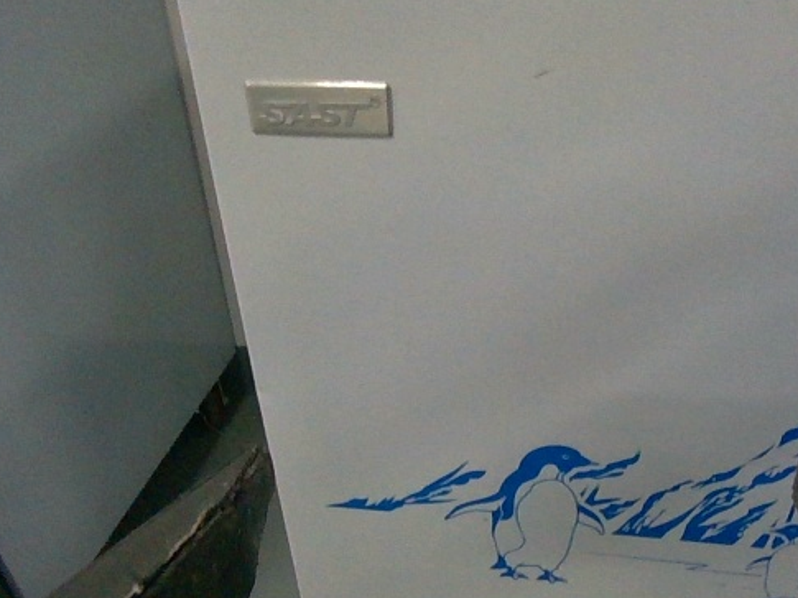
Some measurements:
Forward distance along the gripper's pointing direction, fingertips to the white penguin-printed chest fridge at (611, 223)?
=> 0.230 metres
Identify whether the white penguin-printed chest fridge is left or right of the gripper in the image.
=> right
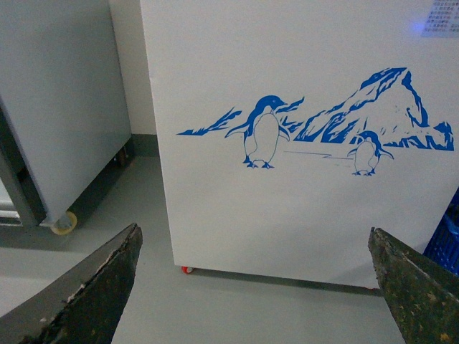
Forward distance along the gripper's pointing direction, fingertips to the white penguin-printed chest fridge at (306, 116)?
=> 0.332 metres
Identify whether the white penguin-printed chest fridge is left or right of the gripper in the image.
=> right
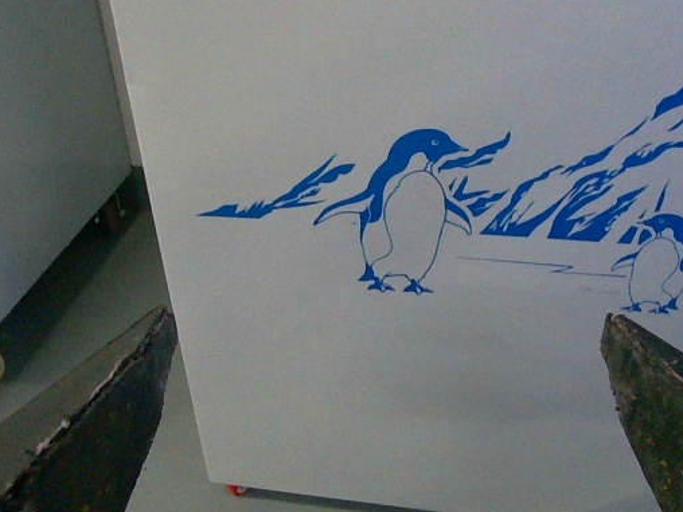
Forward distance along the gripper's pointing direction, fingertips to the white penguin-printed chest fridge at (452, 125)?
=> 0.226 metres
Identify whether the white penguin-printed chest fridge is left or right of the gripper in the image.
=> right
